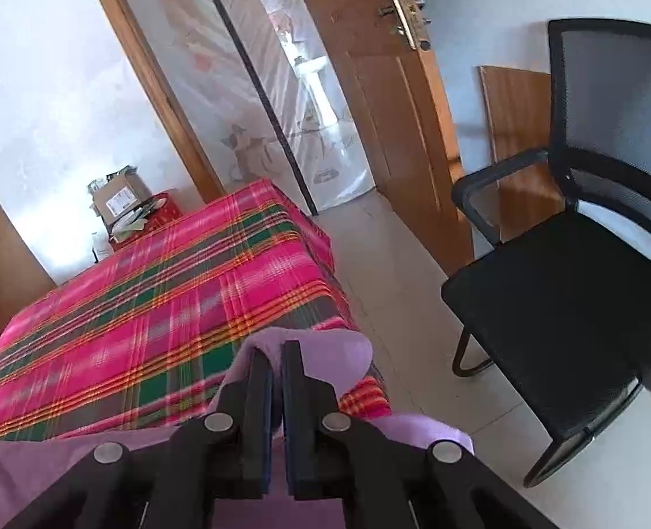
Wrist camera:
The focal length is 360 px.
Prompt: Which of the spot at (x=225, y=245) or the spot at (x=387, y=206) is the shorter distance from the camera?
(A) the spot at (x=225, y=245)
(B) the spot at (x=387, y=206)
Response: A

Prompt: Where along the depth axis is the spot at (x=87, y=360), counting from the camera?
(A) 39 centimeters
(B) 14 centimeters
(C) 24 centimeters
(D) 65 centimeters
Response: A

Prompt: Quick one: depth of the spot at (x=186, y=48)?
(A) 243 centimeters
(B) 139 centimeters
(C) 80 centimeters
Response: B

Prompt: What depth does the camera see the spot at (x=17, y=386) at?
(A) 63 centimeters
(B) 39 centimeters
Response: B

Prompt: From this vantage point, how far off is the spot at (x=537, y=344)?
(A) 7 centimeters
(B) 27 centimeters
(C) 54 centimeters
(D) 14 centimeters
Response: C

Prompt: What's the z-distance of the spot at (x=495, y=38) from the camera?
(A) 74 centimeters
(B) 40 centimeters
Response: A

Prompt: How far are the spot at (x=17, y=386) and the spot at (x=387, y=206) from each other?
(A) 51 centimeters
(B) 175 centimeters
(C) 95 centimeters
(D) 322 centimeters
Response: B

